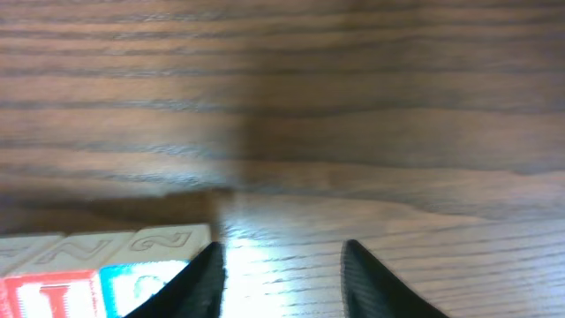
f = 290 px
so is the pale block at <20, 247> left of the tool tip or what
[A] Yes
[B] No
A
